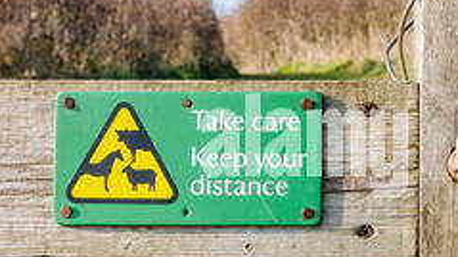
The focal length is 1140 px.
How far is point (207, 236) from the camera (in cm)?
71.1
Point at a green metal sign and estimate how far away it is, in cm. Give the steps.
Location: (188, 158)
Edges: (56, 158), (320, 158)
Span in the image = 320 - 56 = 264 px
Physical span ≈ 16.5 cm
Depth = focal length · physical span / span in the image = 1140 · 16.5 / 264 = 71.2 cm
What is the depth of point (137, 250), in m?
0.714
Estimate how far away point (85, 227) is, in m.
0.716
